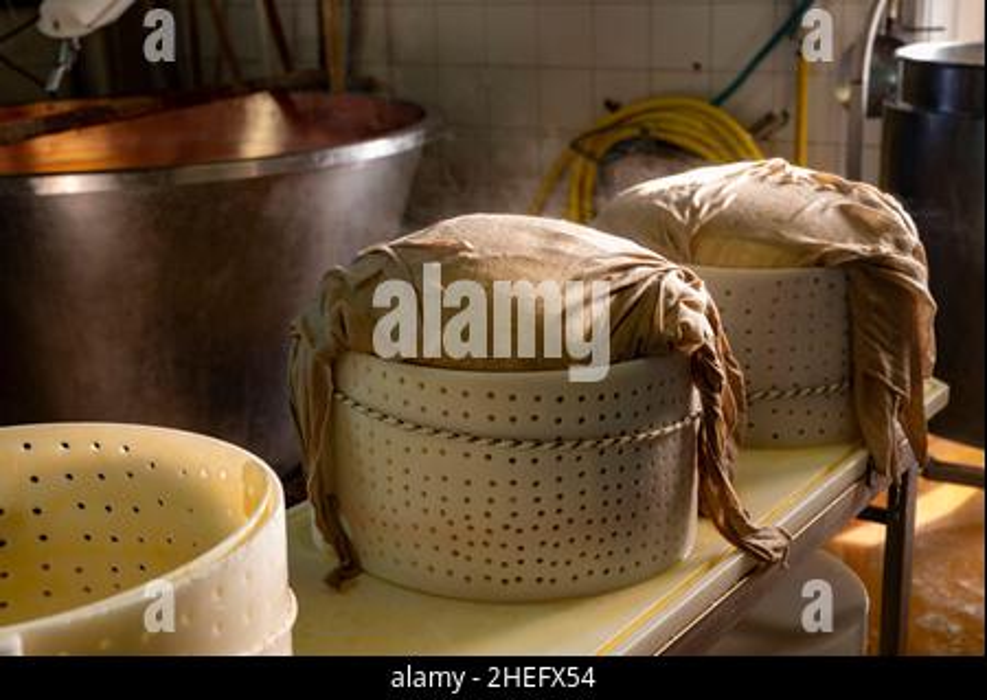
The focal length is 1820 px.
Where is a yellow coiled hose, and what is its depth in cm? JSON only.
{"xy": [652, 126], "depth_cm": 444.0}
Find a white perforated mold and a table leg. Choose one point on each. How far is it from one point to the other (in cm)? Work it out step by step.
White perforated mold: at (516, 477), depth: about 198.8 cm
Table leg: at (898, 562), depth: about 267.8 cm
Offset across the image: about 59.7 cm
Depth offset = 267.8 - 198.8 = 69.0 cm
Distance = sqrt(offset across the image^2 + depth offset^2) = sqrt(59.7^2 + 69.0^2) = 91.2 cm
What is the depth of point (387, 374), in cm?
201.6
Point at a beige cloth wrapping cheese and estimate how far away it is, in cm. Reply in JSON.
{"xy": [527, 255], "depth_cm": 203.2}
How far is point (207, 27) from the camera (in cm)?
533.1
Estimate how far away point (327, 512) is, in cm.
210.9
